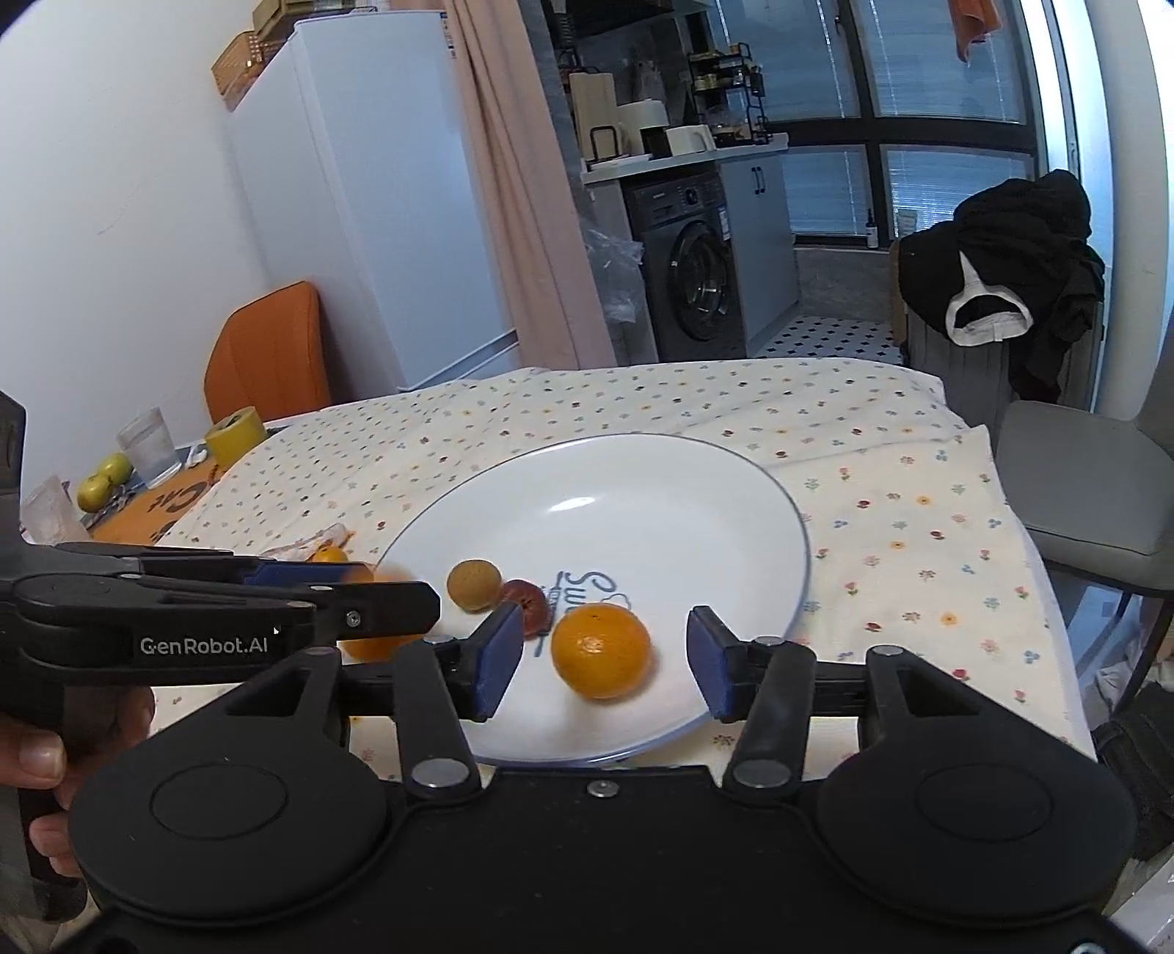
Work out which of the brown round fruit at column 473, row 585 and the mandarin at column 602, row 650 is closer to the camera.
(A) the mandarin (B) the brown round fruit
A
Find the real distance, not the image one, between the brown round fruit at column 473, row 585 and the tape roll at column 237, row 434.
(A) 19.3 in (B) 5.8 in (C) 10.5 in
A
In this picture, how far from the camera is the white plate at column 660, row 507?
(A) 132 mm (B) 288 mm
B
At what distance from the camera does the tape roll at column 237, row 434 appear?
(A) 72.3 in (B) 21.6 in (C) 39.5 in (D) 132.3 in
B
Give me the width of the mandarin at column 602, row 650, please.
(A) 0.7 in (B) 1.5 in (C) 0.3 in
B
